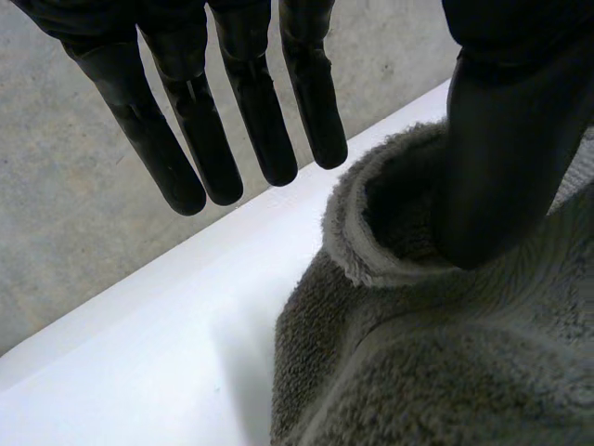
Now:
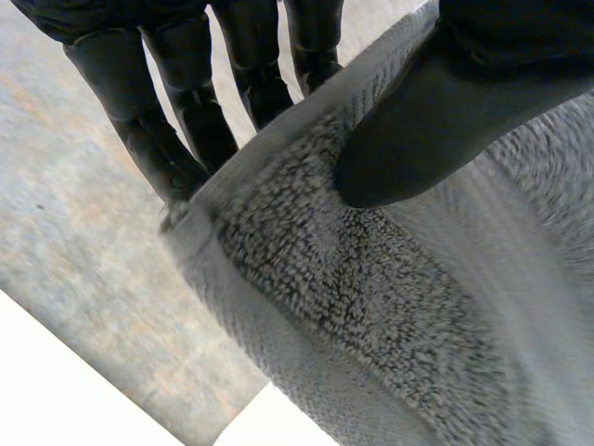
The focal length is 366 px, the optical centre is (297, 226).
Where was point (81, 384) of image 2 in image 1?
out of view
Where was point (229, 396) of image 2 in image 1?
[36, 304]
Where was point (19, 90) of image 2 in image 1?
out of view
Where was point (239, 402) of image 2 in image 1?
[48, 313]
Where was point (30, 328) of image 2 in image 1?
out of view
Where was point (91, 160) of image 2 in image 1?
out of view
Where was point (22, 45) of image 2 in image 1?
out of view
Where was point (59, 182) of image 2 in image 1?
out of view
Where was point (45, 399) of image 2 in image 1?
out of view
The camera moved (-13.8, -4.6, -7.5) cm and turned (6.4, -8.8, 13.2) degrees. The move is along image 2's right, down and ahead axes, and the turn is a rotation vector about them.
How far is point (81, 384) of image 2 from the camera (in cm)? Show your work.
Same point in image 1: out of view, so can't triangulate
Estimated depth ≈ 56.5 cm
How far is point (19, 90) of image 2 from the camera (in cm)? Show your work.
Same point in image 1: out of view, so can't triangulate
Estimated depth ≈ 53.8 cm
